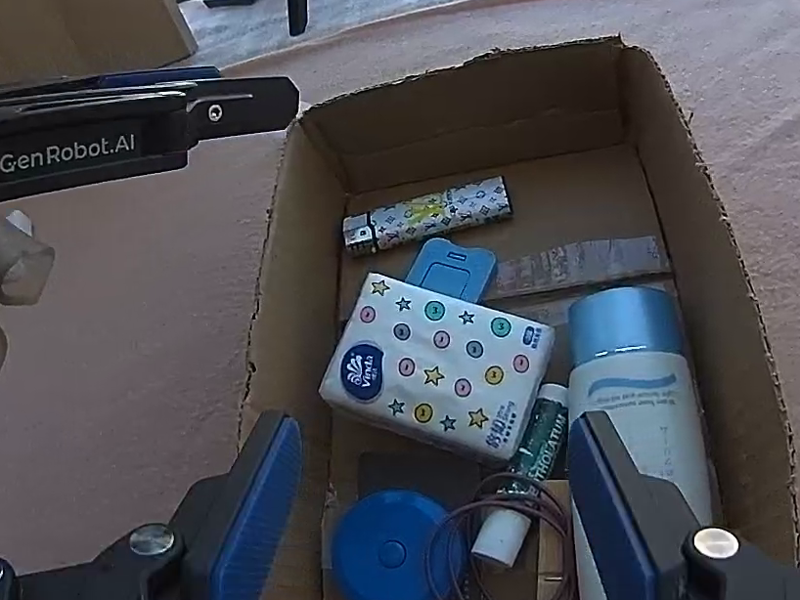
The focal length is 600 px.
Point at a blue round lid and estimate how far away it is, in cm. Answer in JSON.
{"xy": [388, 552], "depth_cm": 19.9}
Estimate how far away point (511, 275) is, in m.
0.267
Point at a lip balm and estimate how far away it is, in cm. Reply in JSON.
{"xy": [531, 470], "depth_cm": 20.2}
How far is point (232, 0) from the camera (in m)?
0.519
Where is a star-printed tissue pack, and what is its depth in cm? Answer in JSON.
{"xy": [438, 362], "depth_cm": 21.6}
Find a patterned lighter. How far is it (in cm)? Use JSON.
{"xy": [428, 216], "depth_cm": 28.3}
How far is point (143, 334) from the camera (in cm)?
32.2
